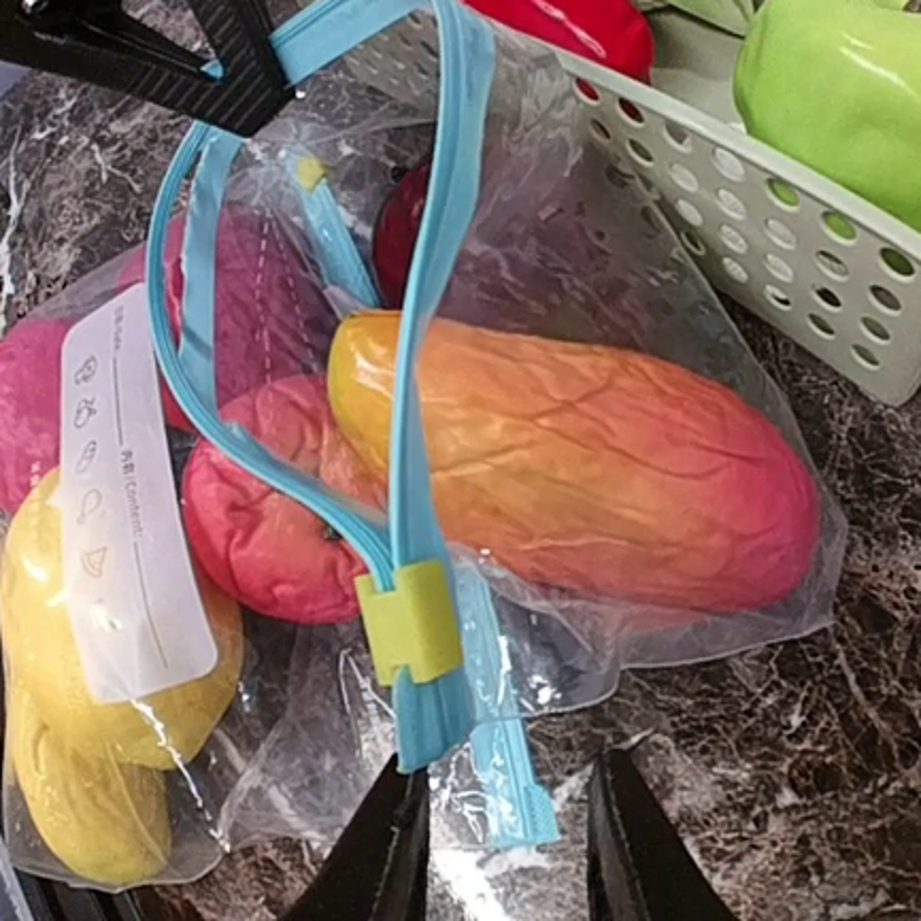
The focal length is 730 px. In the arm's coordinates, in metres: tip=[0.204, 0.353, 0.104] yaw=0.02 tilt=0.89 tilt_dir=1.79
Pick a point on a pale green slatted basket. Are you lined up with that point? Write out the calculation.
Pale green slatted basket: at (836, 273)
Spot straight below the gripper: (599, 751)
Gap right in the image: about 0.070 m
Gap up in the image: about 0.103 m
Image right, in the arm's axes = (cos(yaw), sin(yaw)) = (cos(0.02), sin(0.02)) = (1.000, 0.020)
Image up, in the arm's axes = (-sin(yaw), cos(yaw)) = (-0.020, 1.000)
Move = gap right * image right + gap up * image up = 0.070 * (1.000, 0.020) + 0.103 * (-0.020, 1.000) = (0.068, 0.104) m
Target = tip + move = (0.204, 0.353) + (0.068, 0.104) = (0.272, 0.457) m
Distance to move = sqrt(0.068^2 + 0.104^2) = 0.124 m
Lined up (within 0.02 m)? 0.124 >= 0.02, so no
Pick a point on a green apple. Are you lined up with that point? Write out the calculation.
Green apple: at (890, 71)
Spot straight below the gripper: (599, 751)
Gap right in the image: about 0.078 m
Gap up in the image: about 0.113 m
Image right, in the arm's axes = (cos(yaw), sin(yaw)) = (cos(0.02), sin(0.02)) = (1.000, 0.020)
Image up, in the arm's axes = (-sin(yaw), cos(yaw)) = (-0.020, 1.000)
Move = gap right * image right + gap up * image up = 0.078 * (1.000, 0.020) + 0.113 * (-0.020, 1.000) = (0.076, 0.115) m
Target = tip + move = (0.204, 0.353) + (0.076, 0.115) = (0.280, 0.468) m
Distance to move = sqrt(0.076^2 + 0.115^2) = 0.138 m
Lined up (within 0.02 m)? 0.138 >= 0.02, so no
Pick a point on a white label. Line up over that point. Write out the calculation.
White label: at (141, 632)
Spot straight below the gripper: (599, 751)
Gap right in the image: about -0.090 m
Gap up in the image: about 0.024 m
Image right, in the arm's axes = (cos(yaw), sin(yaw)) = (cos(0.02), sin(0.02)) = (1.000, 0.020)
Image up, in the arm's axes = (-sin(yaw), cos(yaw)) = (-0.020, 1.000)
Move = gap right * image right + gap up * image up = -0.090 * (1.000, 0.020) + 0.024 * (-0.020, 1.000) = (-0.090, 0.022) m
Target = tip + move = (0.204, 0.353) + (-0.090, 0.022) = (0.114, 0.375) m
Distance to move = sqrt((-0.090)^2 + 0.022^2) = 0.093 m
Lined up to begin with (within 0.02 m)? 0.093 >= 0.02, so no
